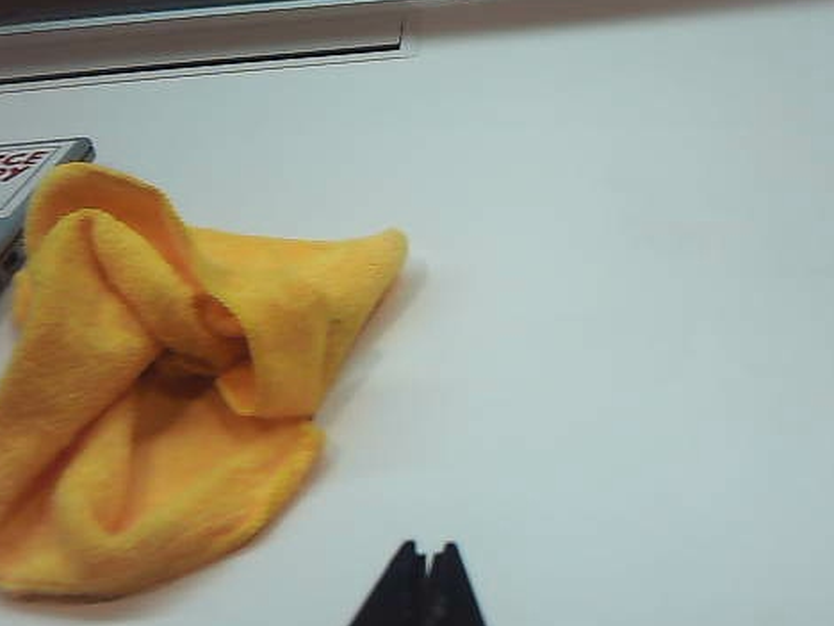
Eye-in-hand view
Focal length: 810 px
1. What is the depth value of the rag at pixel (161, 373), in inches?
12.0
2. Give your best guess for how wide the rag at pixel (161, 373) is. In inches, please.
4.1
